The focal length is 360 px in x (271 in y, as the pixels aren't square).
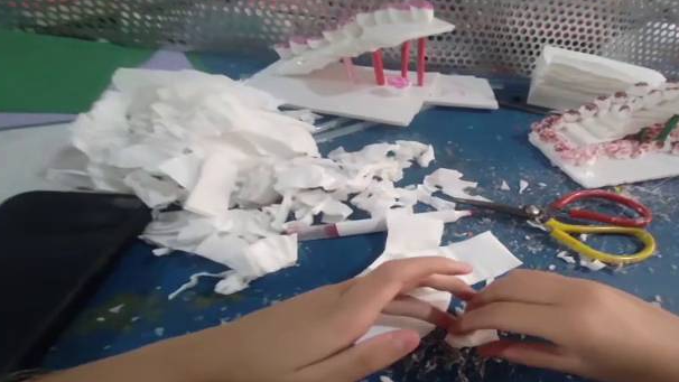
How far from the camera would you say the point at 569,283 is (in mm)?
133

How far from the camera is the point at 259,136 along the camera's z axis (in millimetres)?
307

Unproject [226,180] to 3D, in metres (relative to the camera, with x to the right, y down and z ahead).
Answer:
(-0.071, -0.006, 0.289)

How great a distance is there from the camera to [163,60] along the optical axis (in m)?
0.535

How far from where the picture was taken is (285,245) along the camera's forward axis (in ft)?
0.801

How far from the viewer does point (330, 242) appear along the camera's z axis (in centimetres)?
26.4

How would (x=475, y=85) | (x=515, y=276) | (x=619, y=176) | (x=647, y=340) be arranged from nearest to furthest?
(x=647, y=340)
(x=515, y=276)
(x=619, y=176)
(x=475, y=85)

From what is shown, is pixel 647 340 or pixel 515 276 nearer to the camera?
pixel 647 340

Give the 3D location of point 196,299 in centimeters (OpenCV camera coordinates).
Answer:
(-8.1, 8.6, 24.0)

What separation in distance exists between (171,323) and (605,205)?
1.085 feet

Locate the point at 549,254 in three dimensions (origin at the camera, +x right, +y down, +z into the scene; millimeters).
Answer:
(148, 57, 226)

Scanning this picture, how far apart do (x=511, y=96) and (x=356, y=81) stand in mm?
184

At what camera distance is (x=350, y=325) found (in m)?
0.147

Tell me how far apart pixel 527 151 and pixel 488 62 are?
20.0 centimetres

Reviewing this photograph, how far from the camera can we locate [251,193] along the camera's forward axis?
0.943ft

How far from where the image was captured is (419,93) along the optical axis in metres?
0.409

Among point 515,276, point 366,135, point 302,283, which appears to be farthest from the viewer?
point 366,135

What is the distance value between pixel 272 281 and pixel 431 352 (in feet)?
0.380

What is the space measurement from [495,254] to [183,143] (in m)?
0.228

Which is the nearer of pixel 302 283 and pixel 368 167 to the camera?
pixel 302 283

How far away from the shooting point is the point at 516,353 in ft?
0.474

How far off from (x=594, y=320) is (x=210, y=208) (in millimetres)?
239
